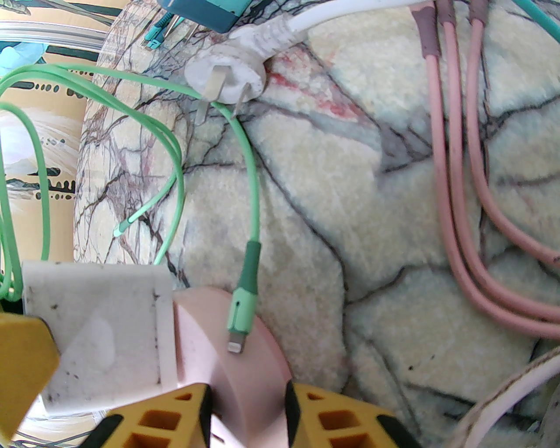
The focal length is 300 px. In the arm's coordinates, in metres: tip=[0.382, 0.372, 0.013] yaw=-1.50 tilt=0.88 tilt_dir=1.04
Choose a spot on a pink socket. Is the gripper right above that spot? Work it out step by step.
Pink socket: at (227, 350)
Where the gripper would land: (259, 372)
Gap right in the picture ≈ -0.007 m
Gap up in the picture ≈ 0.010 m
Picture right, in the arm's axes = (cos(yaw), sin(yaw)) = (cos(-1.50), sin(-1.50)) = (0.071, -0.997)
Picture up, in the arm's axes = (-sin(yaw), cos(yaw)) = (0.997, 0.071)
Move = gap right * picture right + gap up * picture up = -0.007 * (0.071, -0.997) + 0.010 * (0.997, 0.071) = (0.009, 0.008) m
Goal = tip + move = (0.382, 0.372) + (0.009, 0.008) = (0.391, 0.380) m
Length of the move = sqrt(0.009^2 + 0.008^2) = 0.012 m
Lined up (within 0.02 m)? 0.012 < 0.02, so yes
